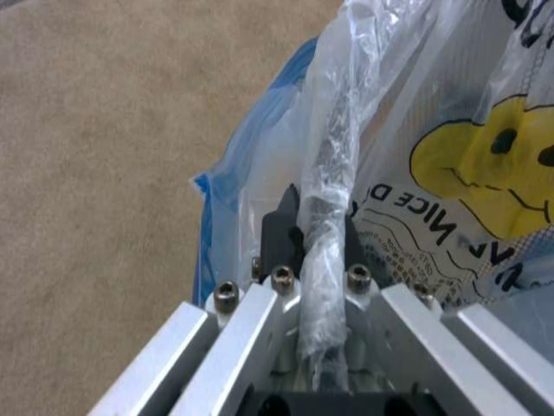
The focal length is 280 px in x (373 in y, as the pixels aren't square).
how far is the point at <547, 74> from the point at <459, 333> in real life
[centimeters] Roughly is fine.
14

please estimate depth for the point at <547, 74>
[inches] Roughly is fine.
6

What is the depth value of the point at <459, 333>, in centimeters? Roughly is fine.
8

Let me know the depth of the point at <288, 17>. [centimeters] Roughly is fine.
82

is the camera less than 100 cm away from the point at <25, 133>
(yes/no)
yes

